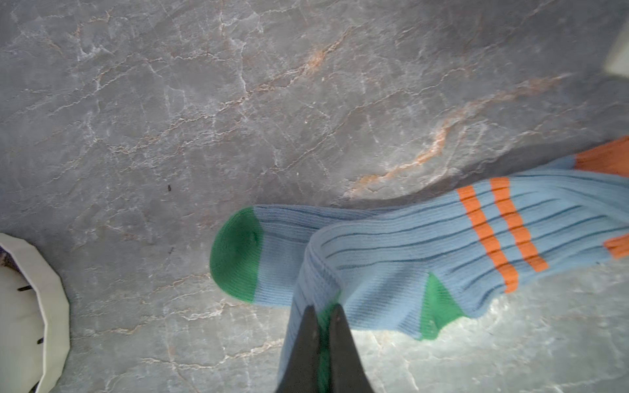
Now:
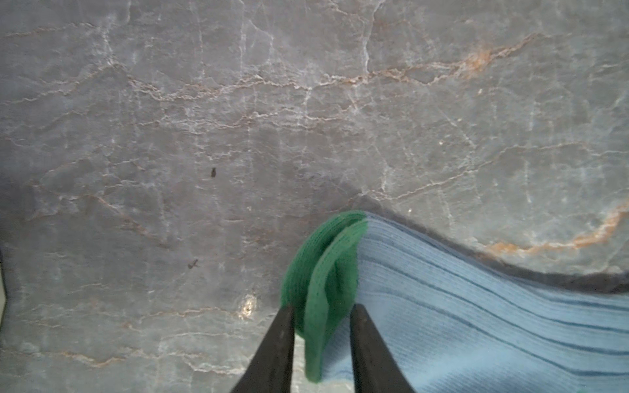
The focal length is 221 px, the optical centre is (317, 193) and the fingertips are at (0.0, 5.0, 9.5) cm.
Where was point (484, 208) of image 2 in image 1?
[346, 156]
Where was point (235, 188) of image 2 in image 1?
[184, 194]
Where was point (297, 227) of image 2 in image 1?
[228, 207]
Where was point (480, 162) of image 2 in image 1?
[336, 126]
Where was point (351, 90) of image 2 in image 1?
[239, 107]
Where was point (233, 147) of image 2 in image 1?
[177, 168]
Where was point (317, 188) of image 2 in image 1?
[234, 177]
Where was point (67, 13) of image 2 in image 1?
[65, 118]
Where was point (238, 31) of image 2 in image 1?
[163, 95]
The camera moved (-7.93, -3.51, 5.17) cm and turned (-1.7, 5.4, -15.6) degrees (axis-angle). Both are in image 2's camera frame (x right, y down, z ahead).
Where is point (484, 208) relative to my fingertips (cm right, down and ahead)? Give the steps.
In image 1: (346, 156)
Lens distortion: small
With the camera's turn undone = (346, 156) rotated by (1.7, -5.4, 15.6) degrees = (335, 156)
Shift in x = 335 - 484 = -149 px
Pixels from centre = 335 - 317 = 18 px
Depth = (focal length × move right - pixels from centre × move ahead) / shift = (221 × (-7.93) - 18 × 5.17) / (-149) = (-1752.53 - 93.06) / (-149) = -1845.59 / (-149) = 12.4 cm
Right of the camera = (x - centre x) × depth / focal length = (484 - 317) × 12.4 / 221 = 9.4 cm
Down from the camera = (y - centre y) × depth / focal length = (208 - 193) × 12.4 / 221 = 0.8 cm
From the fingertips = (right, down, depth) - fingertips = (9.4, 0.8, 12.4) - (0.0, 5.0, 9.5) = (9.4, -4.2, 2.9) cm
Between the fingers? no
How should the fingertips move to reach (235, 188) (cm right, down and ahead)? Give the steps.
In image 1: (184, 194)
Lens distortion: small
With the camera's turn undone = (184, 194) rotated by (1.7, -5.4, 15.6) degrees = (160, 146)
Shift in x = 160 - 235 = -75 px
Pixels from centre = 160 - 317 = -157 px
Depth = (focal length × move right - pixels from centre × move ahead) / shift = (221 × (-7.93) - (-157) × 5.17) / (-75) = (-1752.53 - (-811.69)) / (-75) = -940.84 / (-75) = 12.5 cm
Right of the camera = (x - centre x) × depth / focal length = (235 - 317) × 12.5 / 221 = -4.6 cm
Down from the camera = (y - centre y) × depth / focal length = (188 - 193) × 12.5 / 221 = -0.3 cm
From the fingertips = (right, down, depth) - fingertips = (-4.6, -0.3, 12.5) - (0.0, 5.0, 9.5) = (-4.6, -5.3, 3.0) cm
Between the fingers? no
